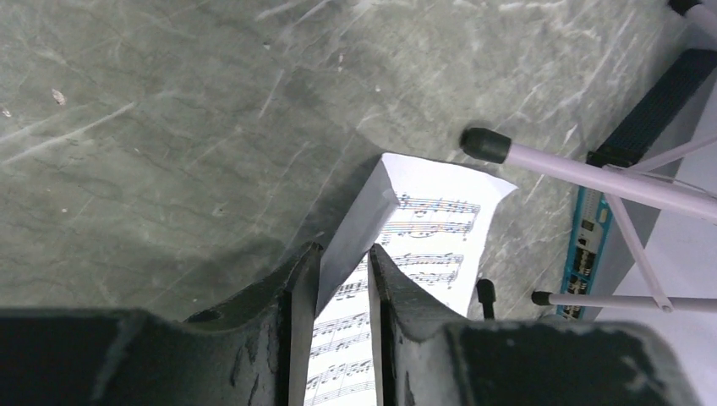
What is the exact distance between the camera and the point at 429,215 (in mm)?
236

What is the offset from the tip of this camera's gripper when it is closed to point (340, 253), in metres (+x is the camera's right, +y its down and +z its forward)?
(-0.002, 0.006, 0.033)

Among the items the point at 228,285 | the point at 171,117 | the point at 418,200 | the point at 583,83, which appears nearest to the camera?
the point at 171,117

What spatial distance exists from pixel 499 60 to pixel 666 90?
39.8 cm

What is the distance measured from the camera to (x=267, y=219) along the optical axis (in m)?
0.16

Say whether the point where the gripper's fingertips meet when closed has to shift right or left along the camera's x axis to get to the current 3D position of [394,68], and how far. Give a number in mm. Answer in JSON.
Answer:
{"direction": "right", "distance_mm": 24}

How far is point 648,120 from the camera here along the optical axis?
441mm

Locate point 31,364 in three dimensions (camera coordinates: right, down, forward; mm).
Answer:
(-28, 14, 31)

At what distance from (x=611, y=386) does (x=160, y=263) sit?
142 mm

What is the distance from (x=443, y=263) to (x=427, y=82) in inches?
5.37

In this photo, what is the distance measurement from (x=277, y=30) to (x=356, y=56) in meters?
0.04

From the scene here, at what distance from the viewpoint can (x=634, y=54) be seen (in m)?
0.38

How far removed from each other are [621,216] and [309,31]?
34.9 cm

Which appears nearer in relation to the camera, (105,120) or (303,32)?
(105,120)

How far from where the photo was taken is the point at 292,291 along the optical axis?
3.65 inches

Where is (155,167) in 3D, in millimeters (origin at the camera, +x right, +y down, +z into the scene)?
(-68, -13, 122)

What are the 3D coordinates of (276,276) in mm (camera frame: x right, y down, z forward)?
(-23, 20, 104)

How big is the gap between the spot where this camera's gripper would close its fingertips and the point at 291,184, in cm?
3.7

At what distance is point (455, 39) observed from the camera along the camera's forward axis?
19.2 cm

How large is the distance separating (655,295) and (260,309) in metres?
0.42

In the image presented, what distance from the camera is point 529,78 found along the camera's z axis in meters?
0.26

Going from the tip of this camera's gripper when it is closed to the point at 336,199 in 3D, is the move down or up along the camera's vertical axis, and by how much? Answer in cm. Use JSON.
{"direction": "up", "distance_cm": 2.1}

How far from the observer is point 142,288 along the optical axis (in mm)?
135

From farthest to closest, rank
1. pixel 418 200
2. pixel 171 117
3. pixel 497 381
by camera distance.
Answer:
1. pixel 418 200
2. pixel 171 117
3. pixel 497 381

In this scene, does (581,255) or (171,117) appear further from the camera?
(581,255)

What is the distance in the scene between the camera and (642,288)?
80.7 cm

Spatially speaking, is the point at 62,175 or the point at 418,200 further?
the point at 418,200
